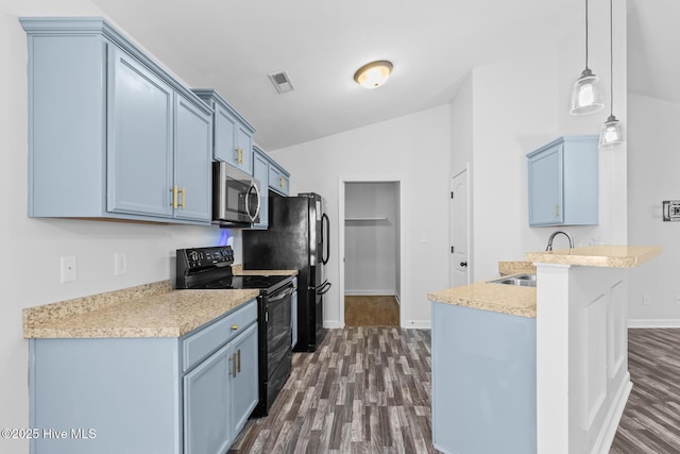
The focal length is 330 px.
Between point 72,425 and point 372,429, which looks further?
point 372,429

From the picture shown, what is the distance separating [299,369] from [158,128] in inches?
95.6

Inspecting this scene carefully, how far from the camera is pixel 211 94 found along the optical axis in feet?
7.10

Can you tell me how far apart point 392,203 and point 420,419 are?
4.89 meters

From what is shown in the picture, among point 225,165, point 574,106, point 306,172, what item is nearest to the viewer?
point 574,106

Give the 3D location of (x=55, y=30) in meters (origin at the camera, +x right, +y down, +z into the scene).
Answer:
(-1.13, -0.78, 1.31)

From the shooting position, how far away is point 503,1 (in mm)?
2592

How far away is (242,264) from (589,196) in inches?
135

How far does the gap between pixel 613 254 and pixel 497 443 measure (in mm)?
1061

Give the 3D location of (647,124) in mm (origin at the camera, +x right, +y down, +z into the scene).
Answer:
(3997, -1326, 4281)

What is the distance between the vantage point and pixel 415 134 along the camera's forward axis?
4.52 m

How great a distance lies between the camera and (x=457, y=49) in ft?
10.3

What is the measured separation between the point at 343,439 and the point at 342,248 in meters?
2.70

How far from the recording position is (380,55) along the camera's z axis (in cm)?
287

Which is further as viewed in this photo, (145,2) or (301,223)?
(301,223)

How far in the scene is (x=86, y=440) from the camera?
130cm

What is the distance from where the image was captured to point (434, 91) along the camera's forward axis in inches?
157

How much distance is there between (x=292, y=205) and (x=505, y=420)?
2647 millimetres

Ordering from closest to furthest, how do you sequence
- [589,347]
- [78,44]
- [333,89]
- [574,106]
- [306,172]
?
[78,44]
[589,347]
[574,106]
[333,89]
[306,172]

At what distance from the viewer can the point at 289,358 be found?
9.55 ft

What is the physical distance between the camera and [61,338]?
1.32 meters

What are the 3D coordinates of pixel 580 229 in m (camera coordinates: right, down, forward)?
(2.34, 0.02, 3.21)

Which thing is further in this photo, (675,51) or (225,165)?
(675,51)
